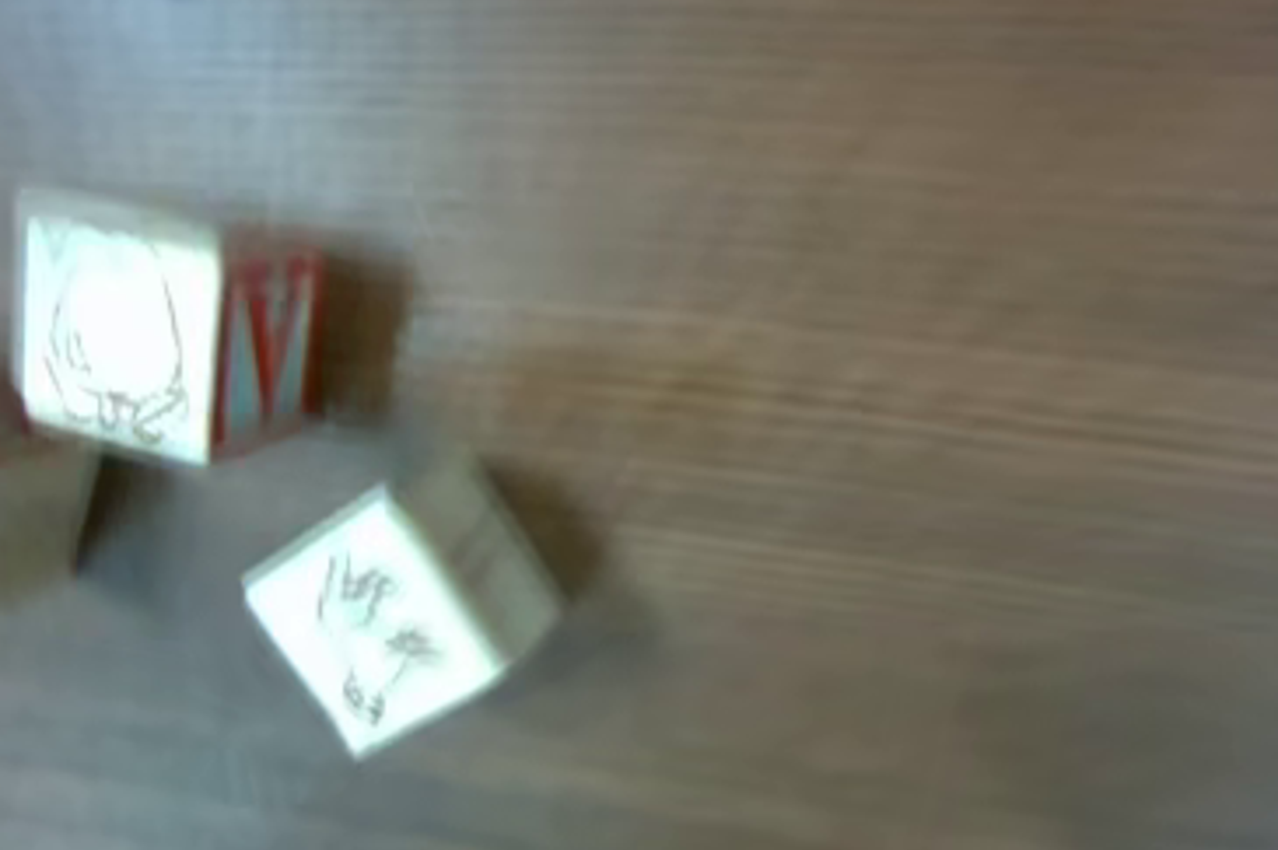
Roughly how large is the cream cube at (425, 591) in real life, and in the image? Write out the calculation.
Real size ≈ 3.9 cm
Edges: (302, 673), (517, 530)
Size in the image = √((517 − 302)² + (673 − 530)²) = 258 px
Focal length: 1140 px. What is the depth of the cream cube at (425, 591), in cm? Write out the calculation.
Distance from the camera = focal length × real size ÷ size in the image = 1140 × 3.9 ÷ 258 = 17.2 cm
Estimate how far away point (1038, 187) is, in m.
0.15
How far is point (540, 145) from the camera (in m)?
0.16
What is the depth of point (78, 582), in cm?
20.5
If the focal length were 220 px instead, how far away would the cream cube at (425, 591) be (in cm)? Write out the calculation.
Distance from the camera = focal length × real size ÷ size in the image = 220 × 3.9 ÷ 258 = 3.3 cm
